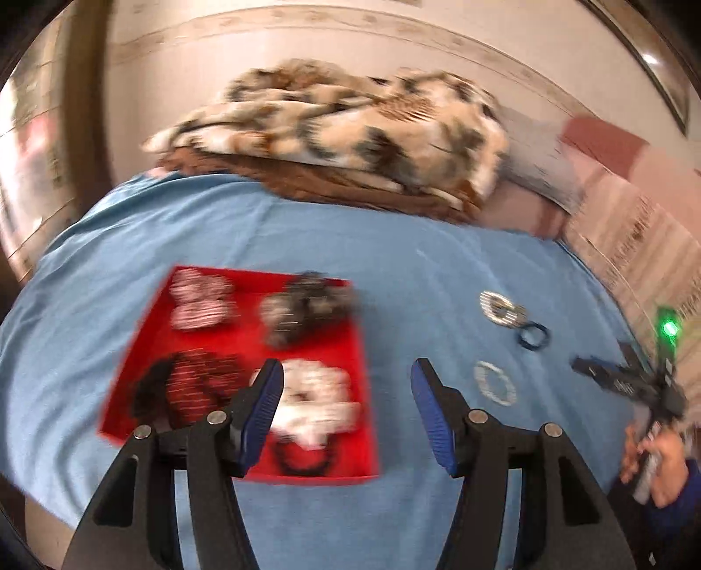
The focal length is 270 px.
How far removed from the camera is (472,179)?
1.896 ft

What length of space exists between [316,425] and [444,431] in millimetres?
131

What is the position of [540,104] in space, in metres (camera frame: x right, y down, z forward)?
(0.749, -0.738, 0.643)

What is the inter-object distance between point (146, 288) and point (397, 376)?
0.35 metres

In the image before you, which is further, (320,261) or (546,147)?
(546,147)

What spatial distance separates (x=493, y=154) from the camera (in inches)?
20.09

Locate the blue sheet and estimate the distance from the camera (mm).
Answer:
(394, 263), 443 mm

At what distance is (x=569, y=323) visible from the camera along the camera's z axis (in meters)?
0.40

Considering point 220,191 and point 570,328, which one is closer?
point 570,328

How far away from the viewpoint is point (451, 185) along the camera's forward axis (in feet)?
1.95

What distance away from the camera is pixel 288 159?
522 millimetres

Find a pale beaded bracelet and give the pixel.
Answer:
(495, 384)

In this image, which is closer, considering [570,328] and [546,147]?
[570,328]

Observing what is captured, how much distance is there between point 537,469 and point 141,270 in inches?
18.18

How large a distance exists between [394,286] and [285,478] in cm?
30.4

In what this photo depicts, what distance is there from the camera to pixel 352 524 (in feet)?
0.52

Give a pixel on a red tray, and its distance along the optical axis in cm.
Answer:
(246, 351), 26.6 cm

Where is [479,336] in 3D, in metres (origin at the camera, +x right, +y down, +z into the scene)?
(0.188, 0.061, 0.349)

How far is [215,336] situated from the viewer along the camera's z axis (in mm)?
270

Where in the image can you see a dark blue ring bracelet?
[532, 336]

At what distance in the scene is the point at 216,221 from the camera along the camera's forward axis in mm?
457
